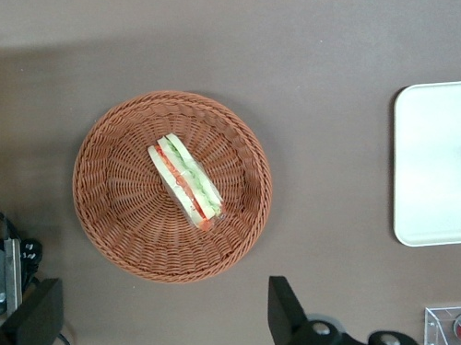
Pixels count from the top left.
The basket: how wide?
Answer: 11.5 inches
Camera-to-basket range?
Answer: 22.7 inches
